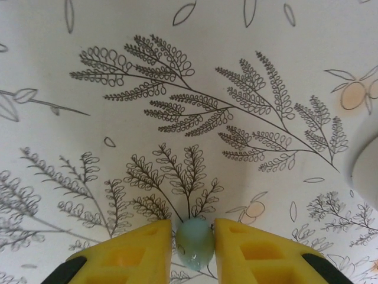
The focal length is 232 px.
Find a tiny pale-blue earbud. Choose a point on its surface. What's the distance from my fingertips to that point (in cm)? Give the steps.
Where the fingertips would meet: at (193, 230), depth ≈ 9.3 cm
Tiny pale-blue earbud: at (196, 244), depth ≈ 8.9 cm
Ahead = object depth - fingertip depth = 8.9 - 9.3 = -0.4 cm
Right of the fingertips ≈ 0.1 cm
Down from the fingertips ≈ 0.4 cm
Total distance = √(ahead² + right² + down²) = √((-0.4)² + 0.1² + 0.4²) = 0.6 cm
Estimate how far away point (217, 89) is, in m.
0.07
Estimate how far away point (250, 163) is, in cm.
9.0
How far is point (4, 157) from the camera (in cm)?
6.7
